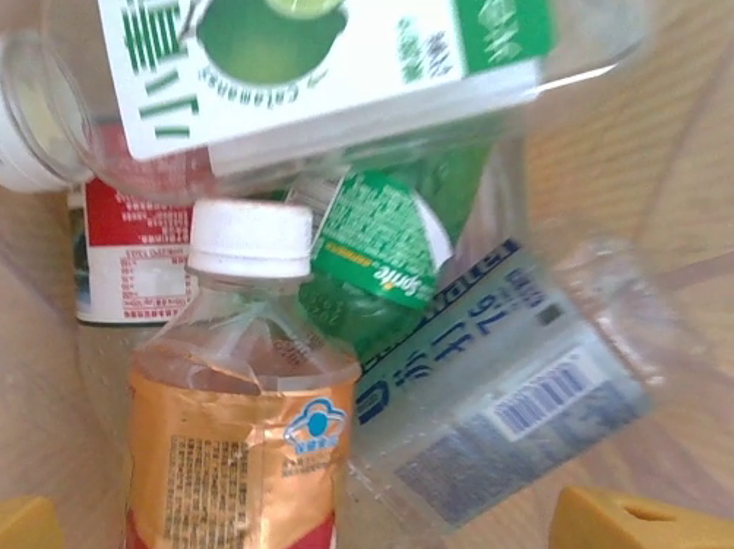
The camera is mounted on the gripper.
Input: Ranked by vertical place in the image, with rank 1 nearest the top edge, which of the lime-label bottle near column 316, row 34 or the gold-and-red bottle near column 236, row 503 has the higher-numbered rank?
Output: the gold-and-red bottle
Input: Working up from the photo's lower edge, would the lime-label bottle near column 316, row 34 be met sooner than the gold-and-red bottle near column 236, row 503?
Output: no
